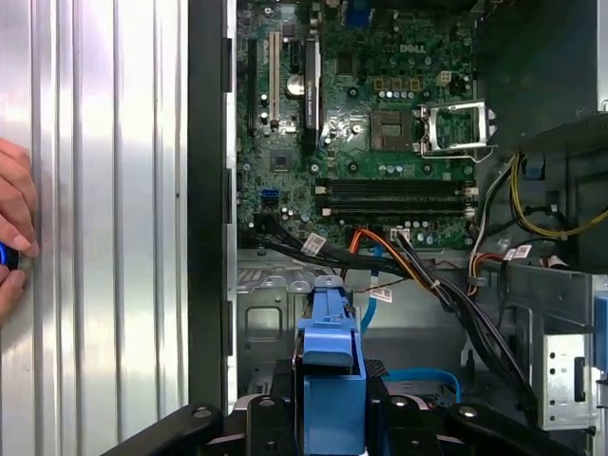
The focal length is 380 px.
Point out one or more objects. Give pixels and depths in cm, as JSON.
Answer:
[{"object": "grey metal bay floor", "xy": [266, 319], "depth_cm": 38.1}]

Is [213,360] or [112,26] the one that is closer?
[213,360]

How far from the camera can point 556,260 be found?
1.065ft

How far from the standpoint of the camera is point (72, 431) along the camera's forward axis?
1.227 feet

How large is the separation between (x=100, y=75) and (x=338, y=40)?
0.800 ft

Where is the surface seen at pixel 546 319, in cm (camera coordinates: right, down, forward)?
(18.3, 6.5, 27.8)

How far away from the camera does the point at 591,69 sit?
0.810 feet

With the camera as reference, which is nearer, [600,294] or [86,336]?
[600,294]

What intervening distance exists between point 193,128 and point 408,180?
23.3 cm

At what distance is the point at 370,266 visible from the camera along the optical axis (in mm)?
318

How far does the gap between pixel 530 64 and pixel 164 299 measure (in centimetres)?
39.3

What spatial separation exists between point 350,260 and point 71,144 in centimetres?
30.1

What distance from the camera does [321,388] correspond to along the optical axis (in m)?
0.129

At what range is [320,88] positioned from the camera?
30.7cm

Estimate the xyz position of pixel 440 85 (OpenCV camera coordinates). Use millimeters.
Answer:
(140, -147, 378)

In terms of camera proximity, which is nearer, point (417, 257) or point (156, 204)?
point (417, 257)

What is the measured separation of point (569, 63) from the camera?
0.265m

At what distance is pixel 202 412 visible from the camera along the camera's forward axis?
107 millimetres
